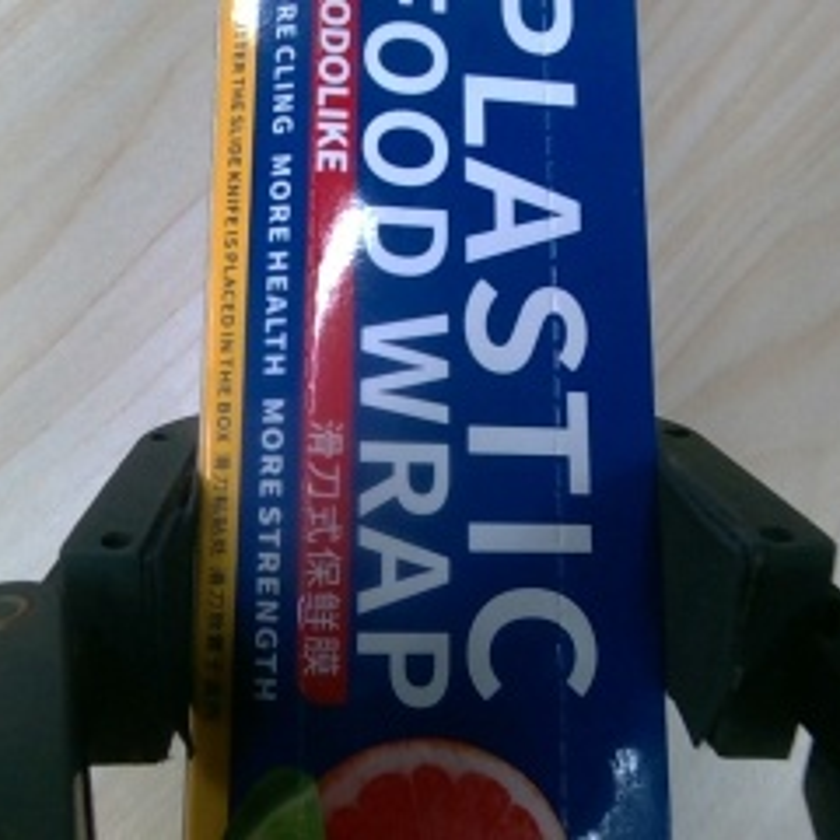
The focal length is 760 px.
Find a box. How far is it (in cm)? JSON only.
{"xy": [428, 680], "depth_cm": 8.1}
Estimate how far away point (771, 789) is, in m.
0.13
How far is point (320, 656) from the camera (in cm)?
8.2
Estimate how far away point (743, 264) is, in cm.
14.6
